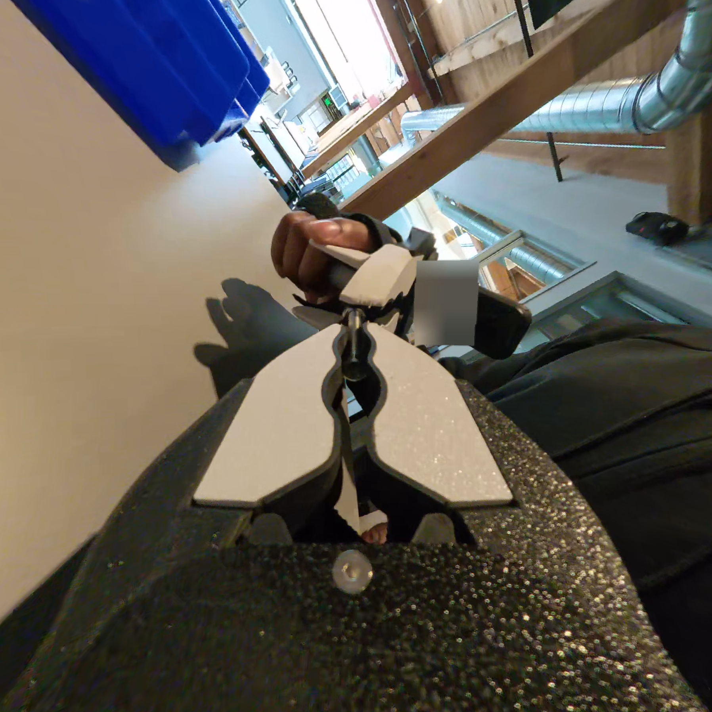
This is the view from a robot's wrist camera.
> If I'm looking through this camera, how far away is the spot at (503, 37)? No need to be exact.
306 cm
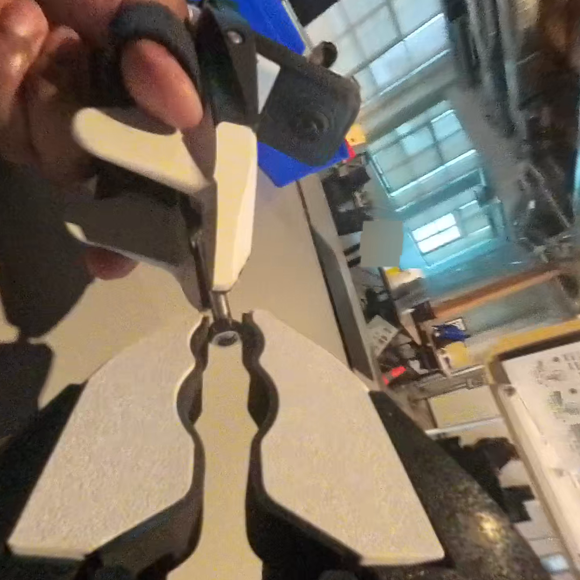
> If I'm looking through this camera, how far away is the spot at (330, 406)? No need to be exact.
9 cm
